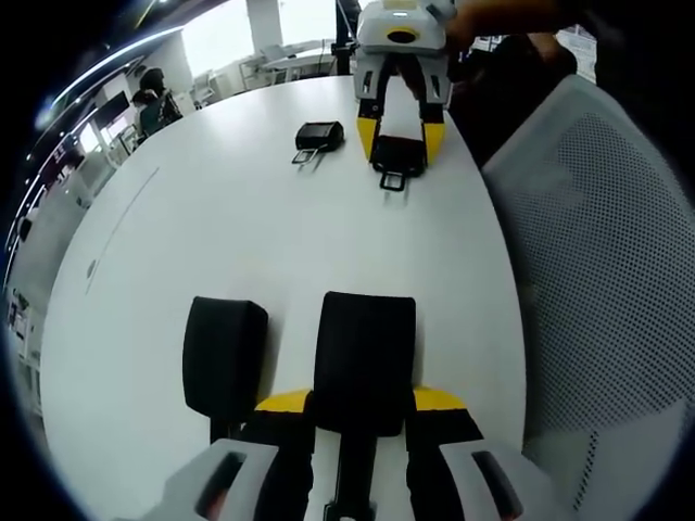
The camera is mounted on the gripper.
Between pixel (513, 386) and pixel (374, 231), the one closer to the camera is pixel (513, 386).
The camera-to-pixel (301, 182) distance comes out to 20.8 cm.
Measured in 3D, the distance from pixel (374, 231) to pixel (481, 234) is 9.2 cm.
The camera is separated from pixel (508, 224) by 19.1 cm.
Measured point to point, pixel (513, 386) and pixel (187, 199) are 37.3 cm apart.
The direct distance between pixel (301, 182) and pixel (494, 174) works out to 20.9 cm.
